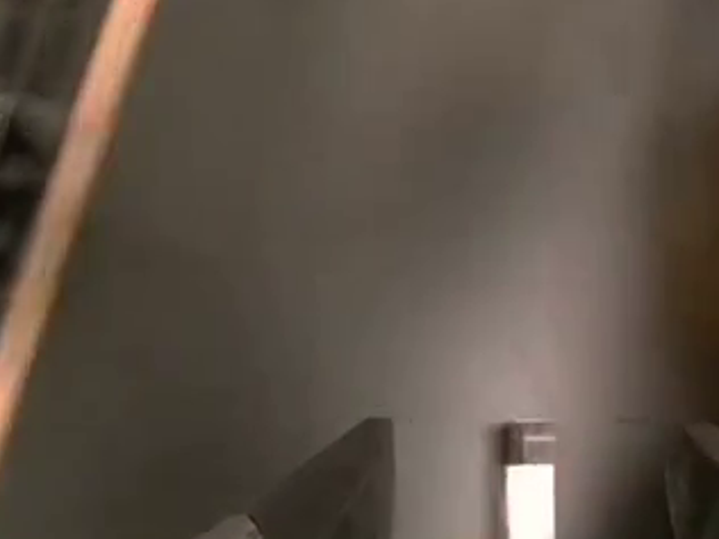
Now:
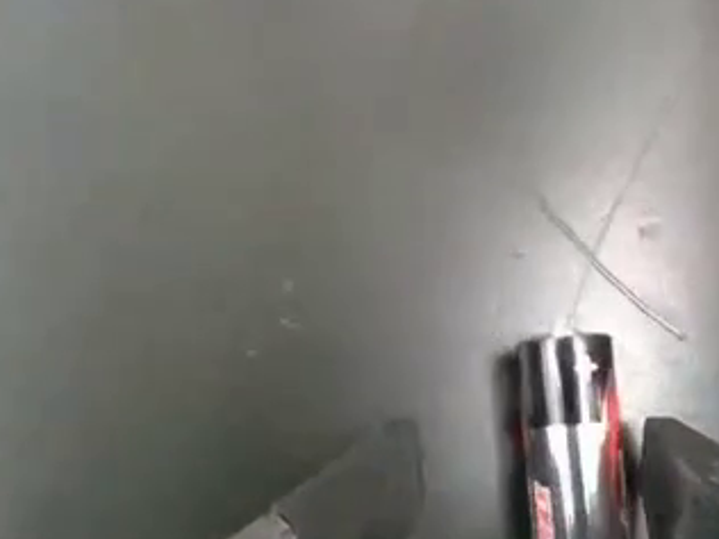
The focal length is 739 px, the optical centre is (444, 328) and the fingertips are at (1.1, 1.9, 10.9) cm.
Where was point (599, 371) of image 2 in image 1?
[554, 443]
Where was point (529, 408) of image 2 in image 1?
[512, 457]
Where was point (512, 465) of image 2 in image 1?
[491, 490]
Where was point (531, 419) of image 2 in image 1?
[513, 464]
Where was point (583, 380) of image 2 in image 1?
[546, 446]
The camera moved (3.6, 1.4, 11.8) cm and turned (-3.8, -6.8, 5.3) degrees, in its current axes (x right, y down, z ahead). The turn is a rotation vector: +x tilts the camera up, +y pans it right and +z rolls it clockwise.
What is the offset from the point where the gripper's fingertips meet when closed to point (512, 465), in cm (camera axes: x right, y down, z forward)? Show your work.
Same point in image 1: (491, 490)
Lens distortion: small
Without the rotation = (491, 490) rotated by (3.8, 6.8, -5.3) degrees = (592, 432)
Shift in x = 592 - 512 = 80 px
Pixels from centre = 592 - 444 = 148 px
Depth = (focal length * move right - pixels from centre * move ahead) / shift = (739 * 3.6 - 148 * 11.8) / 80 = (2660.4 - 1746.4) / 80 = 914 / 80 = 11.4 cm
Right of the camera = (x - centre x) * depth / focal length = (512 - 444) * 11.4 / 739 = 1.0 cm
Down from the camera = (y - centre y) * depth / focal length = (465 - 328) * 11.4 / 739 = 2.1 cm
From the fingertips = (right, down, depth) - fingertips = (1.0, 2.1, 11.4) - (1.1, 1.9, 10.9) = (-0.1, 0.2, 0.5) cm
Between the fingers? yes
